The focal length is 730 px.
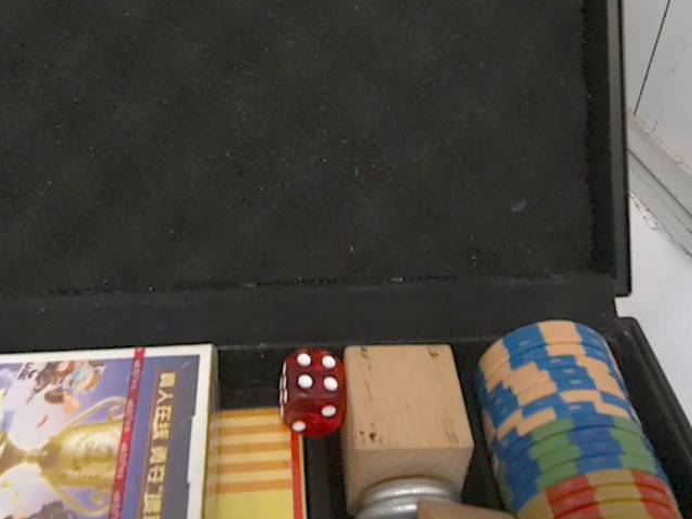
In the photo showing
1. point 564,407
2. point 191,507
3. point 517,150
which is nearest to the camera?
point 191,507

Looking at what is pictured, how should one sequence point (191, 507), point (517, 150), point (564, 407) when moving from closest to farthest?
1. point (191, 507)
2. point (564, 407)
3. point (517, 150)

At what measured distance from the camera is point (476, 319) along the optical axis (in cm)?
23.9

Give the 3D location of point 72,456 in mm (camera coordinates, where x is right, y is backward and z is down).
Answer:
(-71, -193, 46)

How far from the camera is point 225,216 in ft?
0.764

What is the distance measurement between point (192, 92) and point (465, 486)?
0.454ft

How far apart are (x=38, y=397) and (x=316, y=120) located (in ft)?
0.371

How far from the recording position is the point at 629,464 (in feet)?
0.630

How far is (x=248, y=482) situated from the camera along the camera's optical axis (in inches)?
7.87

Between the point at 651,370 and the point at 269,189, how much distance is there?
13.8 cm

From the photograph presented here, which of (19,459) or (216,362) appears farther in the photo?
(216,362)

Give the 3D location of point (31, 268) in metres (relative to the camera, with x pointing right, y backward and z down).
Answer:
(-0.099, -0.226, 0.002)

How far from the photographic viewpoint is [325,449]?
214 millimetres

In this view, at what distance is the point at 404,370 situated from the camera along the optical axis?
0.221 meters

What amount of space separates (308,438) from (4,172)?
12.1cm

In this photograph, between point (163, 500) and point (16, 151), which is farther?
point (16, 151)

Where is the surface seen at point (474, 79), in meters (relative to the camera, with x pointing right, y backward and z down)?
(0.043, -0.241, -0.057)

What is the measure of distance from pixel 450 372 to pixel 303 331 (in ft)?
0.153

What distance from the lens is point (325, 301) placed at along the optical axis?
23.2 cm

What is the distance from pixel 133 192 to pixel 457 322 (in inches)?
4.35

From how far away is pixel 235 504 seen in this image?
7.68 inches

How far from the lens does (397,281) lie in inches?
9.31

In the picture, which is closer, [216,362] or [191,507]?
[191,507]
